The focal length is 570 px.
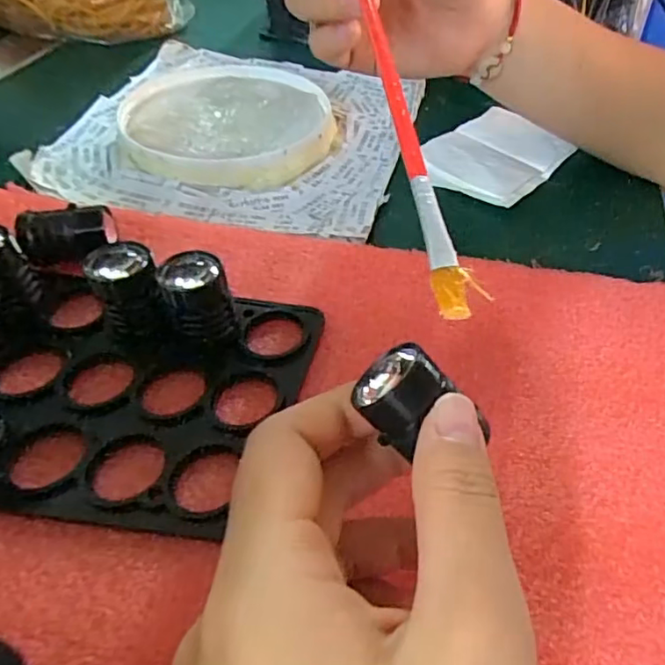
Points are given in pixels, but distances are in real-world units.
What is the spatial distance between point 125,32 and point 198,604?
0.435 meters

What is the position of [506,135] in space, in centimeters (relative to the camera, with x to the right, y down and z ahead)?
(11.7, -13.1, 35.6)

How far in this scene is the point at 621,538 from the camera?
0.174 meters

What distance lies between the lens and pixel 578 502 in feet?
0.604

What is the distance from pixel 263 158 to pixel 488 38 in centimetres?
13.7

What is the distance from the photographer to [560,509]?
0.184m

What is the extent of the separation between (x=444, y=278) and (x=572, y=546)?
10.9 centimetres

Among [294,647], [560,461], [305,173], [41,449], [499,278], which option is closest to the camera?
[294,647]

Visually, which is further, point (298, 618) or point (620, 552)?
point (620, 552)

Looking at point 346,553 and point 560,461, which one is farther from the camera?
point 560,461

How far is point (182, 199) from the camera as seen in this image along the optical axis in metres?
0.332

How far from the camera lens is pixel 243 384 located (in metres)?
0.234

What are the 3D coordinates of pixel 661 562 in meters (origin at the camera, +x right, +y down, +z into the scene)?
(0.106, 0.074, 0.167)

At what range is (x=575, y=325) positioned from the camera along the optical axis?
0.235m

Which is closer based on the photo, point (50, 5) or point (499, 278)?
point (499, 278)

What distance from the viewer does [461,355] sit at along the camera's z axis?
234 millimetres

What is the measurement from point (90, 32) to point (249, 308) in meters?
0.329

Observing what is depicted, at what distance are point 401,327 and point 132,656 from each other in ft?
0.464

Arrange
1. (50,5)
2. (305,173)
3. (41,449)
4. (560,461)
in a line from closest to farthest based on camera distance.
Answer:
(560,461), (41,449), (305,173), (50,5)

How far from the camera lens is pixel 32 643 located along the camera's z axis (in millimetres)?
185

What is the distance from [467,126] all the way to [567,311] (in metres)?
0.178

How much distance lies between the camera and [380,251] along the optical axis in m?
0.281

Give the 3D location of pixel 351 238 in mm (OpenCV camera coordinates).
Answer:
(14, -49, 294)
